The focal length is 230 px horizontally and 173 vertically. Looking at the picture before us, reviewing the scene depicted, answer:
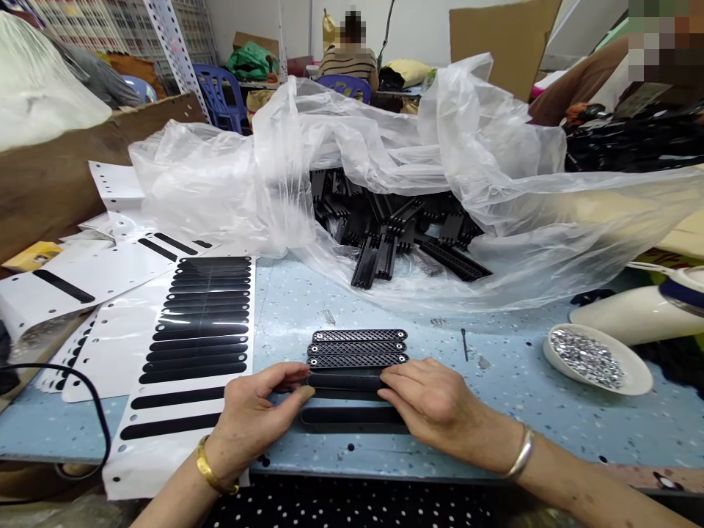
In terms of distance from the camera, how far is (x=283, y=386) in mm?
288

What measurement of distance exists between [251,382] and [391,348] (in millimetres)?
189

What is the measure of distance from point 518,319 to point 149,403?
1.894ft

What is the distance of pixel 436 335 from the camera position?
1.293ft

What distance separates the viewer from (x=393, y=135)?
50.1 cm

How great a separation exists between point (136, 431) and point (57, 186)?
0.579 meters

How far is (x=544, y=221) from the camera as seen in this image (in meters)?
0.438

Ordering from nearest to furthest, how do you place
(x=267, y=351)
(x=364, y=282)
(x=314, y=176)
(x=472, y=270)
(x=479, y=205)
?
(x=267, y=351), (x=479, y=205), (x=364, y=282), (x=472, y=270), (x=314, y=176)

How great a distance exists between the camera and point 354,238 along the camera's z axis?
0.470 metres

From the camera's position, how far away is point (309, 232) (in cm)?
41.9

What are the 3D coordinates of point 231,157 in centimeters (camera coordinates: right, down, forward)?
(-20.9, -24.4, 36.7)

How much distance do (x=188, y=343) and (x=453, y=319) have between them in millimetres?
427

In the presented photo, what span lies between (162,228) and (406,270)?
0.489 m

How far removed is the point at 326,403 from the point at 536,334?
1.219ft

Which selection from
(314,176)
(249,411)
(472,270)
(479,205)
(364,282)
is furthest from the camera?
(314,176)

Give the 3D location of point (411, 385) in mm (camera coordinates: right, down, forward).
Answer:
(58, 164, 248)

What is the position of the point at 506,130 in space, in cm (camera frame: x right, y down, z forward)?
(19.6, -23.0, 32.7)

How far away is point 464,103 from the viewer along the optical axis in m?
0.262

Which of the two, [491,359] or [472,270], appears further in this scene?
[472,270]

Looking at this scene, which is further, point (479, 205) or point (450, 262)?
point (450, 262)

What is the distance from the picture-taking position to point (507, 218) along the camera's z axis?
0.438 meters

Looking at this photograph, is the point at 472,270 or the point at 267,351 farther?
the point at 472,270

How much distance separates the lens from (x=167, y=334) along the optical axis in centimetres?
30.9
